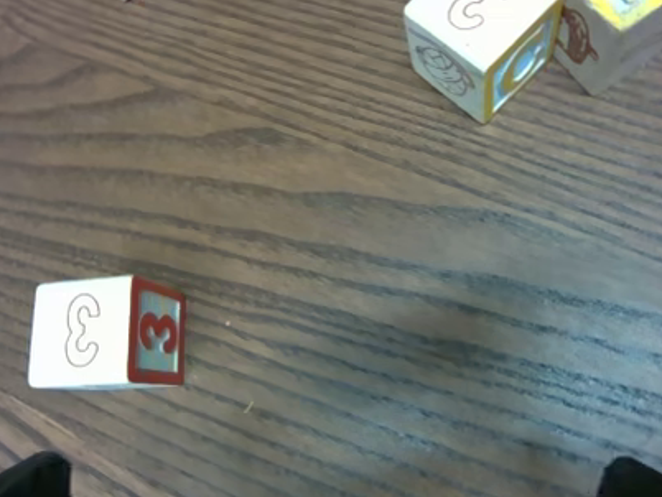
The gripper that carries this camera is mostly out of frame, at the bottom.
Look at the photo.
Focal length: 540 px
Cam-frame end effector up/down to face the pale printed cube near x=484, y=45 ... up
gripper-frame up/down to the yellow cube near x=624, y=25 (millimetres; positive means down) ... -76
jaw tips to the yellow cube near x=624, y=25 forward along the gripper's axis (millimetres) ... 74
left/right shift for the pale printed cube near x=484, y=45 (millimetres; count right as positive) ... 35
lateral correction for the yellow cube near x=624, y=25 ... right
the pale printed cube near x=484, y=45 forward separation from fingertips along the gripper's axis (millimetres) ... 78
